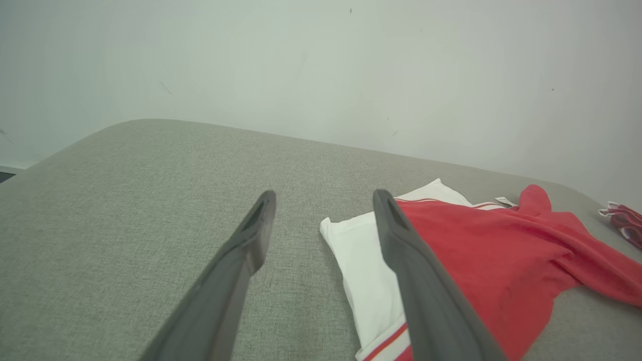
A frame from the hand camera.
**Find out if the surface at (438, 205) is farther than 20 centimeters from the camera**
yes

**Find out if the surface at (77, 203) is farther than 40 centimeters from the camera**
no

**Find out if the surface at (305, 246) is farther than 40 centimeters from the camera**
no

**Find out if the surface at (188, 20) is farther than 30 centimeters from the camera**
yes

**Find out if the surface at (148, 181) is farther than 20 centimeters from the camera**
yes

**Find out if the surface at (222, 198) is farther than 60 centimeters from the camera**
no

